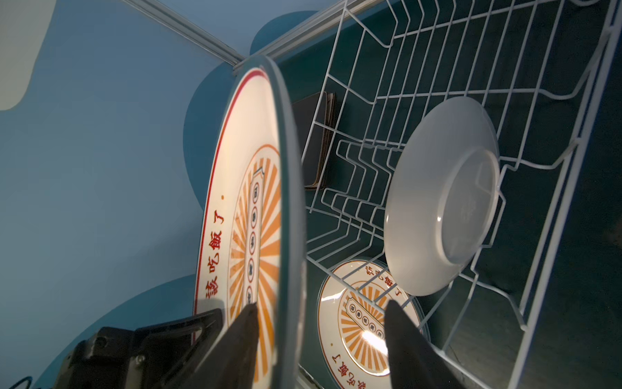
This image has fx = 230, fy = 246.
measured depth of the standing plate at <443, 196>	18.1 cm
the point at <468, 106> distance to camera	18.7 cm
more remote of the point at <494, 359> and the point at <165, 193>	the point at <165, 193>
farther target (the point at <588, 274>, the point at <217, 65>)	the point at <217, 65>
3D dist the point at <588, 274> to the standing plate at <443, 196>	20.1 cm
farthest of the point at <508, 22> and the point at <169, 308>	the point at <169, 308>
